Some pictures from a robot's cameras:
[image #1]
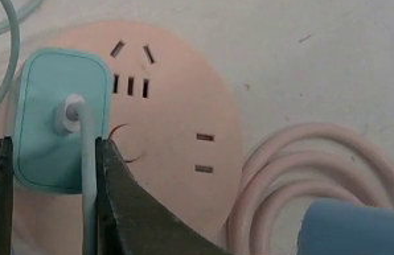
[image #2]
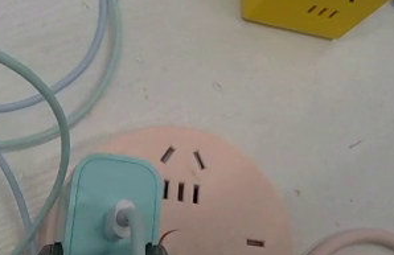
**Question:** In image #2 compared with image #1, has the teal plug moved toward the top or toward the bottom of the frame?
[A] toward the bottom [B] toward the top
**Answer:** [A]

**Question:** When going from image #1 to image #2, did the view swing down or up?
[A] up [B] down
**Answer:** [A]

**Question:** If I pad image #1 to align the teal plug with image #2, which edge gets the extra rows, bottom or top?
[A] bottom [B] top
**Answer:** [B]

